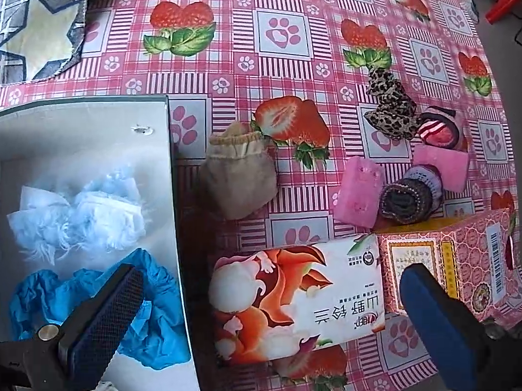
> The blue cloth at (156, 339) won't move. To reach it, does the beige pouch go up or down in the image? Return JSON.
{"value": "down"}
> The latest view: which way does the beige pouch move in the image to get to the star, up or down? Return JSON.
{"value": "up"}
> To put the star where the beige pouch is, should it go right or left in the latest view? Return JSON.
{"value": "right"}
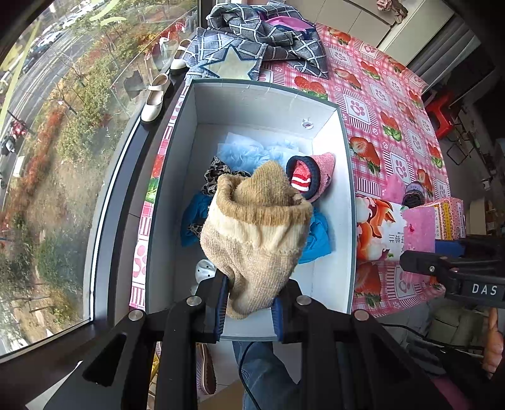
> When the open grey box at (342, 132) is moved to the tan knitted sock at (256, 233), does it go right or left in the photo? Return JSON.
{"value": "left"}
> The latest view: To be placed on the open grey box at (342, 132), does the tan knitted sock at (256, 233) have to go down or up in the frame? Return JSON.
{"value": "up"}
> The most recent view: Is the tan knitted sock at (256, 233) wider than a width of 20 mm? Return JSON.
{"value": true}
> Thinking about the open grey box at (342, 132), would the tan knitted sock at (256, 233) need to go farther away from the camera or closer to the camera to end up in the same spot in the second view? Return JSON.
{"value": "farther"}
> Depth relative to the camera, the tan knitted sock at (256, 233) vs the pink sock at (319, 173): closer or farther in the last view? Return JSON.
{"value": "closer"}
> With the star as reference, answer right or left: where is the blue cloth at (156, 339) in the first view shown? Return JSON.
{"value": "right"}
